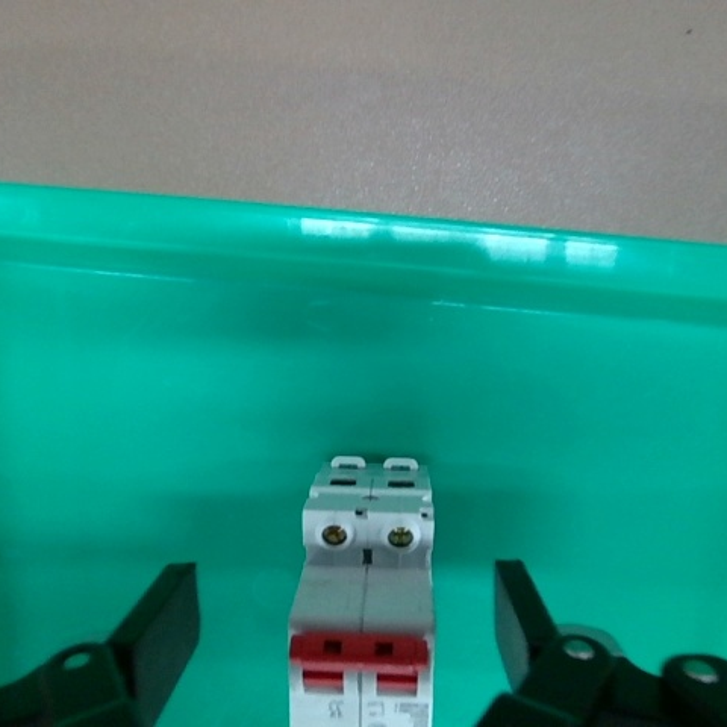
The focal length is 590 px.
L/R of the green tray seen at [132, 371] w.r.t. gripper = left
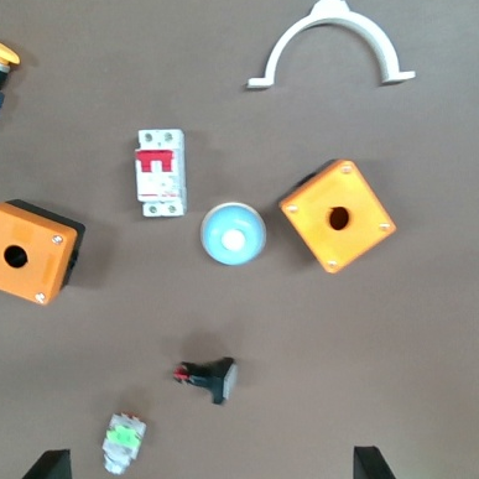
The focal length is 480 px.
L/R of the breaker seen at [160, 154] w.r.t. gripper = left
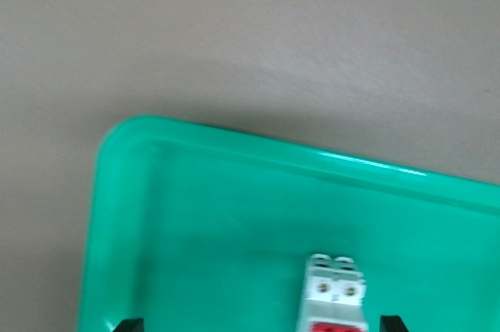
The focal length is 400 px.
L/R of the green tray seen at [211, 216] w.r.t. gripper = left
